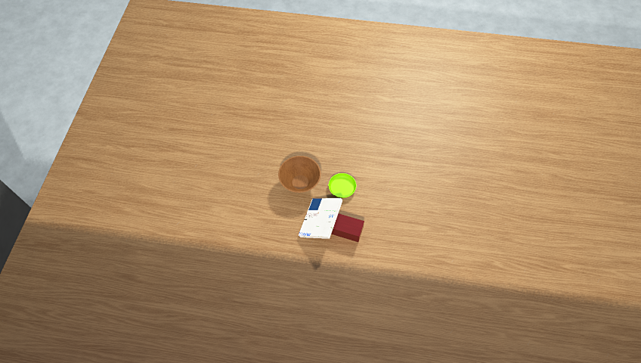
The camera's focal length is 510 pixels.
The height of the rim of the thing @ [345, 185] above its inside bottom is 1 centimeter.
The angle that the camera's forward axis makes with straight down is 29 deg.
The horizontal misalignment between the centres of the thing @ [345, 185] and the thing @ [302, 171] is 10 centimeters.
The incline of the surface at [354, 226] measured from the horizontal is 0 deg.
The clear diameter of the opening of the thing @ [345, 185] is 7 centimeters.
